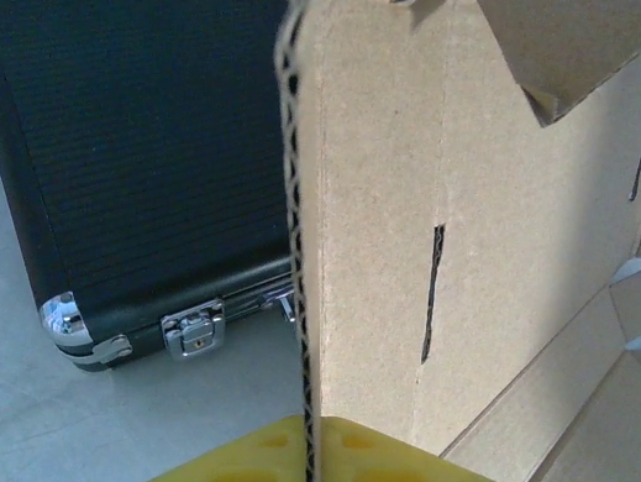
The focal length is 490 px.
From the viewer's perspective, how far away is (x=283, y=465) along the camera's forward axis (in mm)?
70

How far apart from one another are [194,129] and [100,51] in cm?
6.5

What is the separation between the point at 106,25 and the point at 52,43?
0.093 feet

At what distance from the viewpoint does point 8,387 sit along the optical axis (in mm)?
210

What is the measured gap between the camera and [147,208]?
0.197 m

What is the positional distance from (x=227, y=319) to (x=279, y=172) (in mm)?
70

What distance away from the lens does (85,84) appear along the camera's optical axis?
22.3cm

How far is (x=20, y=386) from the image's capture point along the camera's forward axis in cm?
21.1

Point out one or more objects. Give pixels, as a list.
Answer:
- brown cardboard paper box (481, 211)

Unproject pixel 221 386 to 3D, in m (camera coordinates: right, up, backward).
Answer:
(-0.047, -0.069, -0.228)

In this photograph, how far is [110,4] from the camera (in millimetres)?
254

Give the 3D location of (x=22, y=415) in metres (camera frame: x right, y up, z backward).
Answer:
(-0.130, -0.077, -0.205)

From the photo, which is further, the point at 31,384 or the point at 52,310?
the point at 31,384

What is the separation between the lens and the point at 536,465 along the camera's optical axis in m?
0.226

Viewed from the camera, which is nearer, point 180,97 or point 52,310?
point 52,310

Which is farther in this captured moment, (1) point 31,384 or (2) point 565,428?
(2) point 565,428

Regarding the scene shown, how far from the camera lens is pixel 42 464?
0.197 metres

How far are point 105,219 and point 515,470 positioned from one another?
206 millimetres
